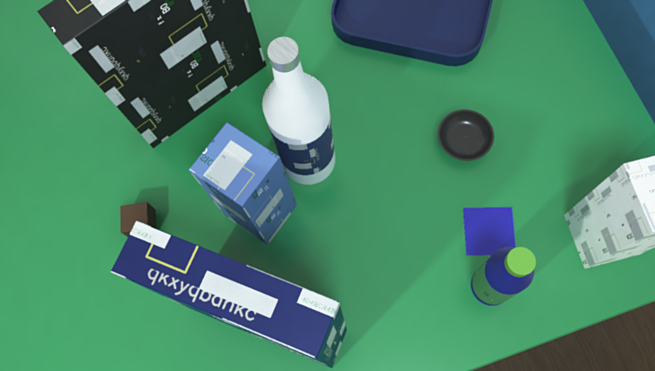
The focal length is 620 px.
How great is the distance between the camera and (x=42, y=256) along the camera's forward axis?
2.832ft

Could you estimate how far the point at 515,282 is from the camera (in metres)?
0.68

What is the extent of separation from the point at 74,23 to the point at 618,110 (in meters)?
0.72

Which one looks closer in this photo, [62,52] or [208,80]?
[208,80]

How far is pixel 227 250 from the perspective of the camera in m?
0.85

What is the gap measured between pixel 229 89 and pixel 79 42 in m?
0.30

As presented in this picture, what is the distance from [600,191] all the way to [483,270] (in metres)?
0.16

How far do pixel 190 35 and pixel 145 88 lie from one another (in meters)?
0.09

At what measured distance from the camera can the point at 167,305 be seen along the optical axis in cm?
83.2

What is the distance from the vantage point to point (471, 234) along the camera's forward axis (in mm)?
838

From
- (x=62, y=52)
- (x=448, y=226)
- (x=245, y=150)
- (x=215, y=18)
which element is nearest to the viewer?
(x=245, y=150)

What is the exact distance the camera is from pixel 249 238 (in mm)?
855

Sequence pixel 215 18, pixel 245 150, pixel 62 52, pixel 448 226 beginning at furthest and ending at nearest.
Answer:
pixel 62 52 → pixel 448 226 → pixel 215 18 → pixel 245 150

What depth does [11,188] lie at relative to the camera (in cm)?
89.8

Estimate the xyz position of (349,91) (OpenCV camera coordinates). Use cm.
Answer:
(3.3, -13.9, 91.6)

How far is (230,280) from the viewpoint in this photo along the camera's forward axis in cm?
56.0

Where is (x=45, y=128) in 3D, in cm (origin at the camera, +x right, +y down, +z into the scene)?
(-42.1, -8.5, 92.5)

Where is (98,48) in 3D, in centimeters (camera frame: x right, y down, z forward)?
(-24.7, -14.8, 67.0)

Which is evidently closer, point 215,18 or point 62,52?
point 215,18

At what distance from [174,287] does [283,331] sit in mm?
107

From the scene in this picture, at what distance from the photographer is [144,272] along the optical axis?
0.57 meters

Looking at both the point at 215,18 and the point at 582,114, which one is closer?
the point at 215,18

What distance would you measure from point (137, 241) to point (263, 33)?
0.48 m
